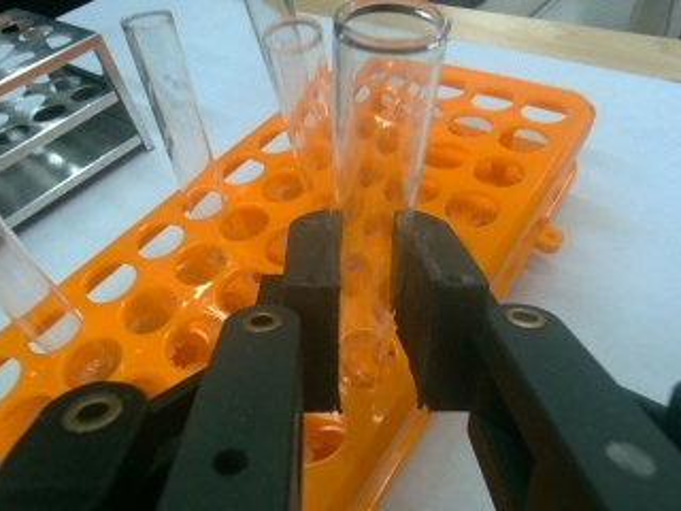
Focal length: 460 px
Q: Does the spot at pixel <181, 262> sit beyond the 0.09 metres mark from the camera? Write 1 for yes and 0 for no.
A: 1
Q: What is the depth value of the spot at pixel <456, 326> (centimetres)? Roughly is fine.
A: 7 centimetres
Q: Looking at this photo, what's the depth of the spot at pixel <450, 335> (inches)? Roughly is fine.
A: 3 inches
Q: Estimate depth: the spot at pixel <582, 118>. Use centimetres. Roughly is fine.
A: 19 centimetres
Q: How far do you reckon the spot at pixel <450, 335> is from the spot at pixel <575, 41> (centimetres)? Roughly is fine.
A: 38 centimetres
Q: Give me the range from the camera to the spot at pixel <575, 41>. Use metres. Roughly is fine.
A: 0.36 metres
